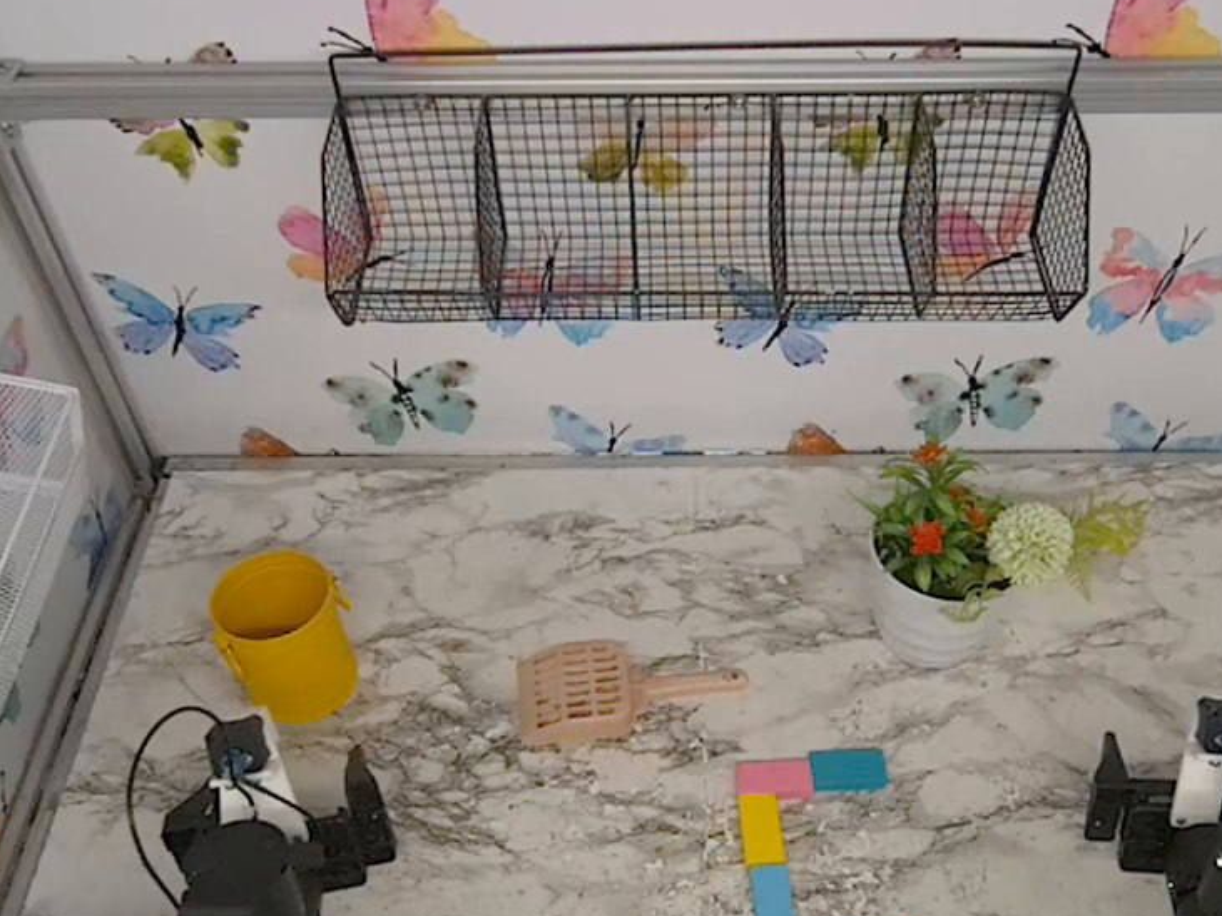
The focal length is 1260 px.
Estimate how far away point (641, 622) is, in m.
1.118
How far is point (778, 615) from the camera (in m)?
1.119
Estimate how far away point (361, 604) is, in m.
1.139
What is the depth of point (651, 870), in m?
0.963
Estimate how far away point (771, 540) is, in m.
1.178
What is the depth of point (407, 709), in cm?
105.7
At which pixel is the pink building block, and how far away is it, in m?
(784, 779), 1.006 m
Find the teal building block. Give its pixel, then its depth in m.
(833, 769), 1.010 m
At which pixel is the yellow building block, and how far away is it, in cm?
(761, 834), 97.2 cm
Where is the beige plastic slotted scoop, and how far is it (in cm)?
(572, 694), 105.0 cm
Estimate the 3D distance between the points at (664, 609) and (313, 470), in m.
0.389
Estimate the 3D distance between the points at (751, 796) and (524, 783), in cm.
18.2
